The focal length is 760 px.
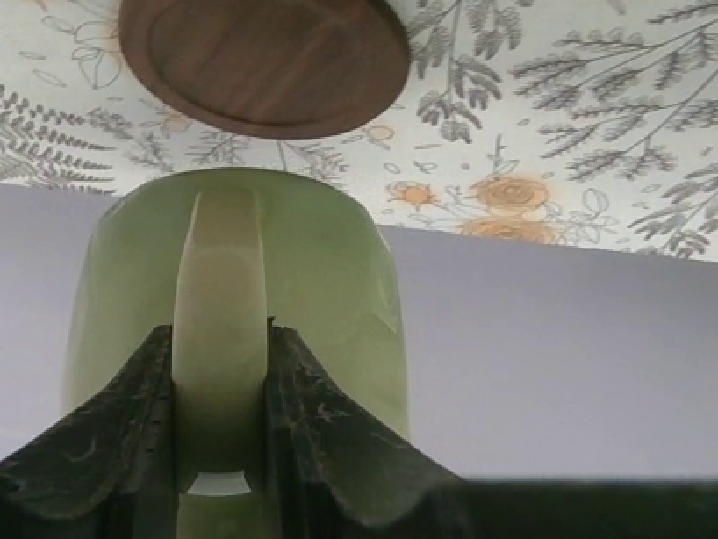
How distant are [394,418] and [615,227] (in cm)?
19.5

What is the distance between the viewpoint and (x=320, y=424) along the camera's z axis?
0.302 feet

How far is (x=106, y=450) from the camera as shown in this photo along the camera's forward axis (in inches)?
3.12

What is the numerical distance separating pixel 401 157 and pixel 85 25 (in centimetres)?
12.3

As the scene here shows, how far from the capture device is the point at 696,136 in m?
0.26

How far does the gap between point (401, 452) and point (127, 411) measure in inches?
1.33

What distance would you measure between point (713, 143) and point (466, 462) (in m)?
0.18

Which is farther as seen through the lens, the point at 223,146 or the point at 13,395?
the point at 13,395

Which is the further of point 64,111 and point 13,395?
point 13,395

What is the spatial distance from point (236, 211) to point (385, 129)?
146mm

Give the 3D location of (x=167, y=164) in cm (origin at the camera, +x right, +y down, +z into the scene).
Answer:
(-8.2, -4.5, 31.2)

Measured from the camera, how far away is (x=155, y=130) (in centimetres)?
28.7

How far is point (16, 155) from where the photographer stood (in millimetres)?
319

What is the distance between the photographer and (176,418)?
0.10 metres

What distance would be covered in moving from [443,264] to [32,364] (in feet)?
0.71

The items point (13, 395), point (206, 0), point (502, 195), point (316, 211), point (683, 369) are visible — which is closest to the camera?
point (316, 211)

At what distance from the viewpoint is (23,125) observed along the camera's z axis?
0.29 m

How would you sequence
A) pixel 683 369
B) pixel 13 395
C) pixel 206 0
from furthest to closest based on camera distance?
pixel 683 369
pixel 13 395
pixel 206 0

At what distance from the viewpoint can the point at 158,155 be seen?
30.6 centimetres

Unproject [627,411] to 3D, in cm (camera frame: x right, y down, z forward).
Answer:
(12.4, 6.6, 37.9)

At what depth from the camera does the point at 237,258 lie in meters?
0.12

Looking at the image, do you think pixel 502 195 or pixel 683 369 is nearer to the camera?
pixel 502 195

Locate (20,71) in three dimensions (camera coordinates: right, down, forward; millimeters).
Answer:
(-122, -71, 254)
